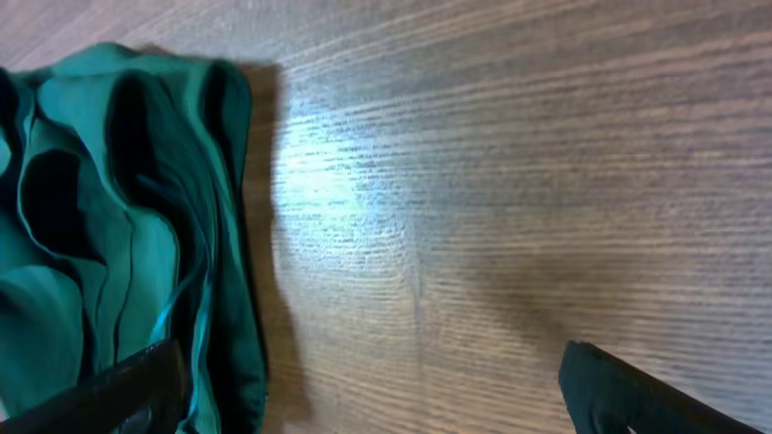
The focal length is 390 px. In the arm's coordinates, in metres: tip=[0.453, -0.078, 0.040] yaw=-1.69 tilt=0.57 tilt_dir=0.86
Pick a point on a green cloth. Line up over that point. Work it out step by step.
Green cloth: pixel (124, 119)
Going straight down, the gripper lands at: (450, 298)
Error right in the picture ~ -0.140 m
Error up in the picture ~ 0.067 m
Picture right, in the arm's axes = (cos(yaw), sin(yaw)) = (cos(-1.69), sin(-1.69)) = (-0.119, -0.993)
Picture up, in the arm's axes = (-sin(yaw), cos(yaw)) = (0.993, -0.119)
Move = error right * picture right + error up * picture up = -0.140 * (-0.119, -0.993) + 0.067 * (0.993, -0.119) = (0.083, 0.131) m
Goal = tip + move = (0.453, -0.078) + (0.083, 0.131) = (0.536, 0.053) m
Length of the move = sqrt(0.083**2 + 0.131**2) = 0.155 m
Lined up already (within 0.02 m)? 0.155 >= 0.02, so no
